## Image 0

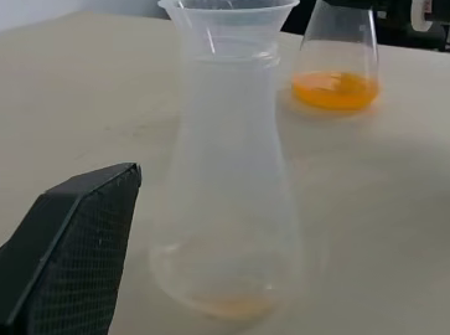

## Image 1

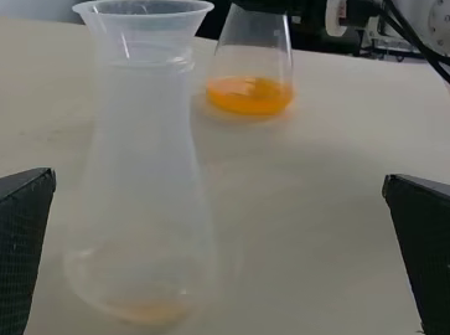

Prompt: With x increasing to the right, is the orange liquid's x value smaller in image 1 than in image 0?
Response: Yes

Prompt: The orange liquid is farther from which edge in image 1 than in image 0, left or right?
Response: Right

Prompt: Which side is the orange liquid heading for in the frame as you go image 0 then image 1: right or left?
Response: Left

